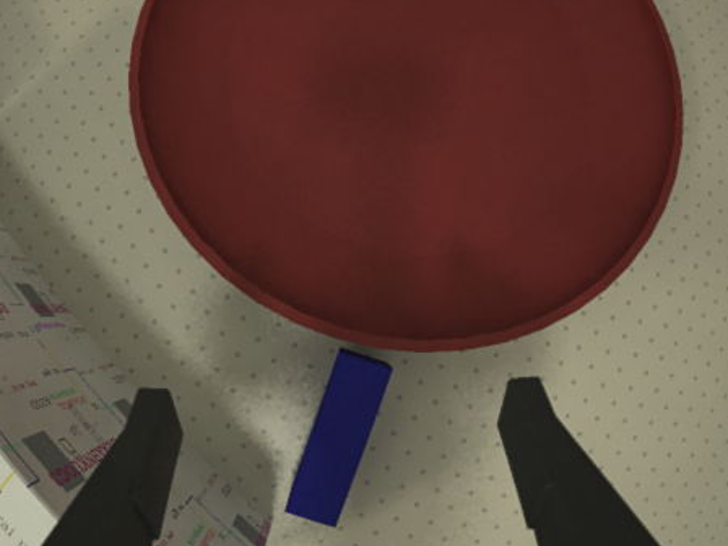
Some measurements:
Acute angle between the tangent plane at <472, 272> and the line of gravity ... 73°
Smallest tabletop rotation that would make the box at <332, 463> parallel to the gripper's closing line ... 70°
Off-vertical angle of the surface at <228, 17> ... 74°
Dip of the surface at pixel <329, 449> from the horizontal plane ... 0°
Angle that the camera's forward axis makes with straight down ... 5°
